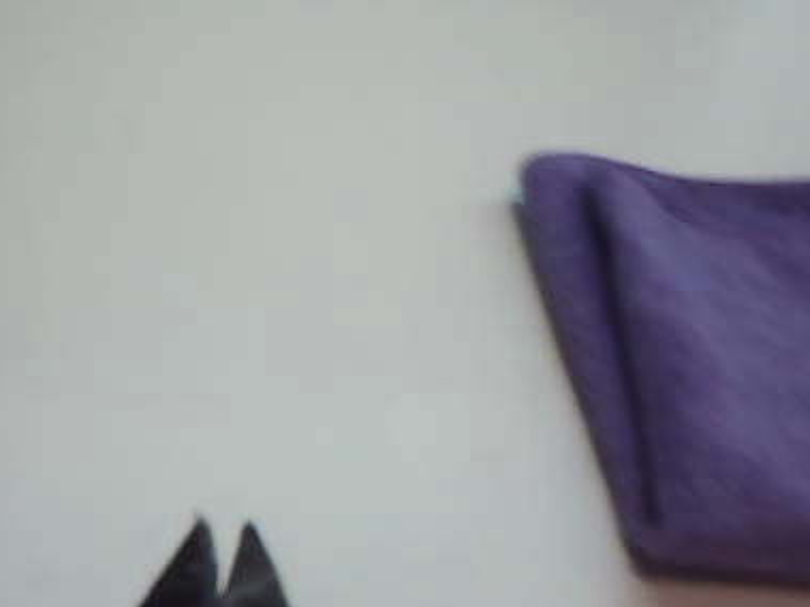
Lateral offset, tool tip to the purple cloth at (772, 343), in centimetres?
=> 14.8 to the right
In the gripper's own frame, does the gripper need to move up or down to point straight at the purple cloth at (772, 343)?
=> down
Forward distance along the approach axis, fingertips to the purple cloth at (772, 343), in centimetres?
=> 17.5
